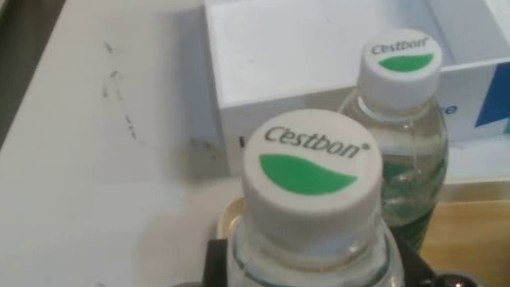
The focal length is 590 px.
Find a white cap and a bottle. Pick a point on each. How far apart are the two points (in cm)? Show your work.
White cap: at (401, 61), depth ≈ 23.9 cm
Bottle: at (316, 266), depth ≈ 14.7 cm
Difference across the image ≈ 8.5 cm
Depth difference = 23.9 - 14.7 = 9.2 cm
Total distance = √(difference across the image² + depth difference²) = √(8.5² + 9.2²) = 12.5 cm
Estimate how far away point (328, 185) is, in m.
0.137
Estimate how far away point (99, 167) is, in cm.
47.3
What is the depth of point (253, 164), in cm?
14.6
